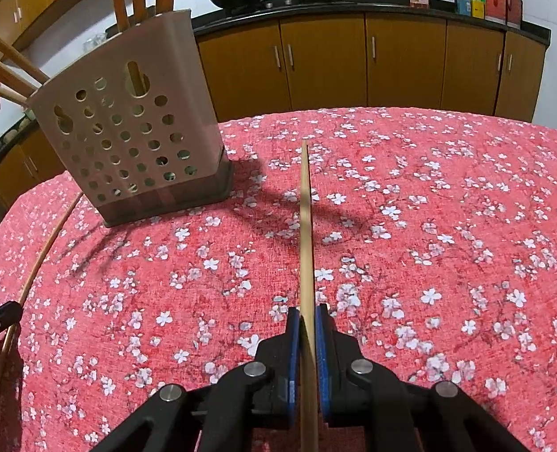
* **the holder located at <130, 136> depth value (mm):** 163
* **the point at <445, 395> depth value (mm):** 51
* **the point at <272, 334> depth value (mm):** 125
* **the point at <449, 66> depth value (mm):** 1010
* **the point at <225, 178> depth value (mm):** 214
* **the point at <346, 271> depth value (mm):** 143
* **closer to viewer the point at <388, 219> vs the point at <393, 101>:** point at <388, 219>
